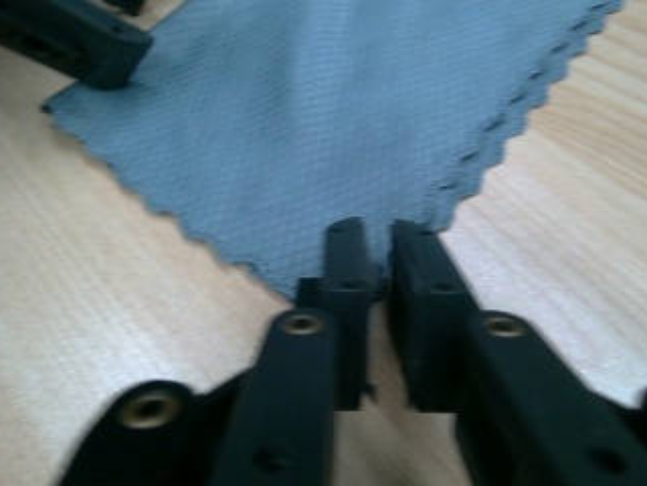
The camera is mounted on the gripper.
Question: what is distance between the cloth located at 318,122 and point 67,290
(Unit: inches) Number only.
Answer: 3.2

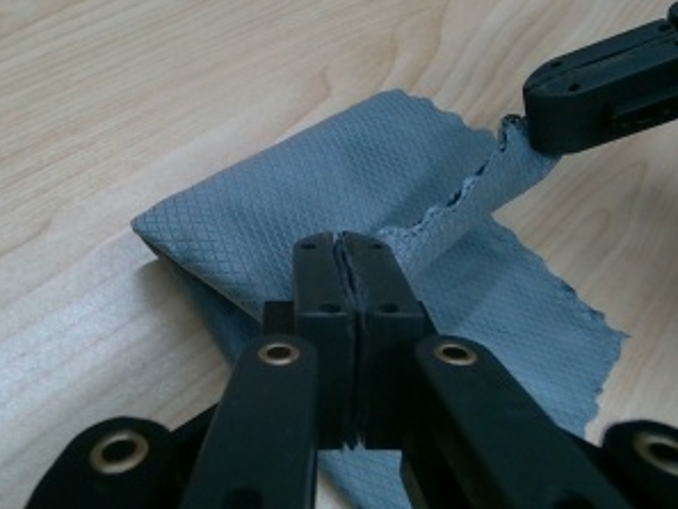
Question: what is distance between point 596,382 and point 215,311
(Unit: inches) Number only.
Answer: 5.3

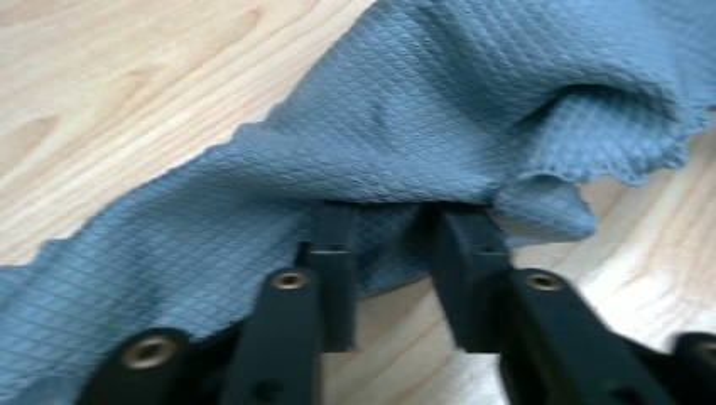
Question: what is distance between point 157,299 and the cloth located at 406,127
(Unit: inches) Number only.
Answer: 3.0

